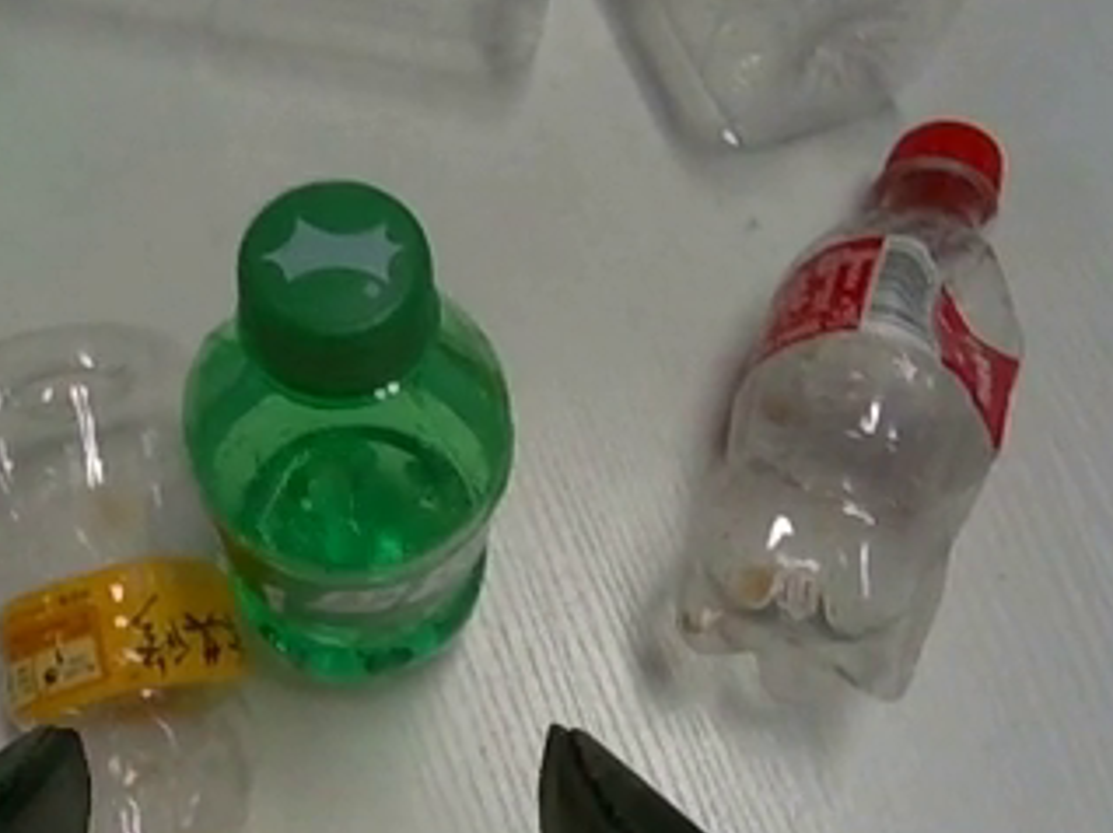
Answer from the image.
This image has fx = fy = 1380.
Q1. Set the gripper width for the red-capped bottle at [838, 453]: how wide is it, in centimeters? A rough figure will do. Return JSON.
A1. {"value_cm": 6}

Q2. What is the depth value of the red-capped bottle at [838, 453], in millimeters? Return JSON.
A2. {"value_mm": 302}

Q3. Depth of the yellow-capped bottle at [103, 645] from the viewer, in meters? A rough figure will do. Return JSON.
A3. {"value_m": 0.29}

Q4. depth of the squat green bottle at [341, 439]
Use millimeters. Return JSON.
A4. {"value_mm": 231}

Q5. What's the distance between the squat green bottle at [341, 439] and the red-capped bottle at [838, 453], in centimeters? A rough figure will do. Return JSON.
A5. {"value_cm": 13}

